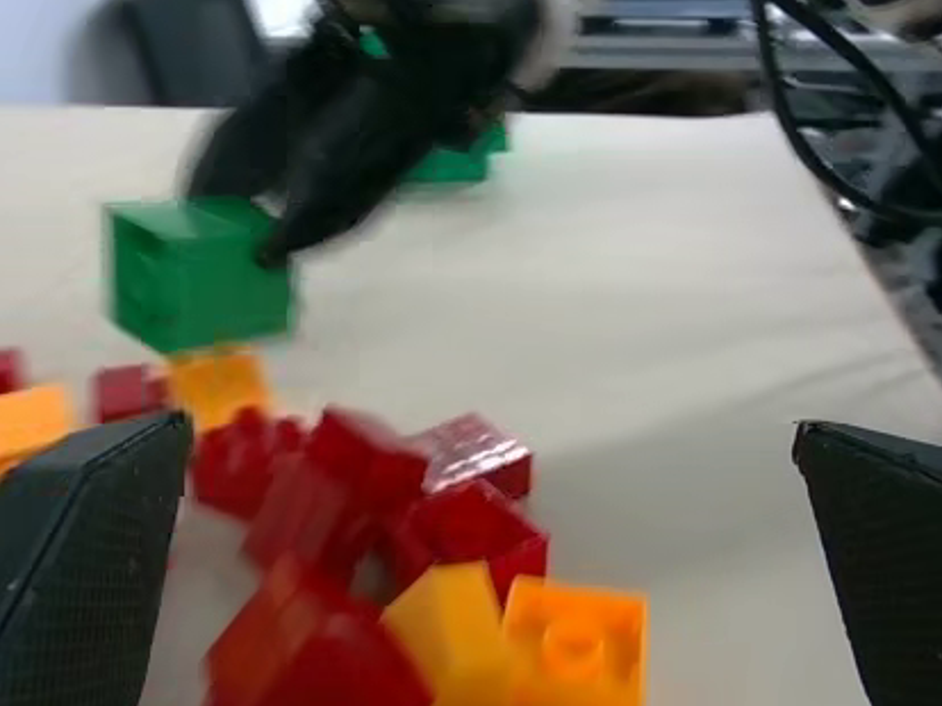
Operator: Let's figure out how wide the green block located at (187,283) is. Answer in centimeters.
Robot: ~5.2 cm
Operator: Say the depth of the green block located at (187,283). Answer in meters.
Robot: ~0.246 m
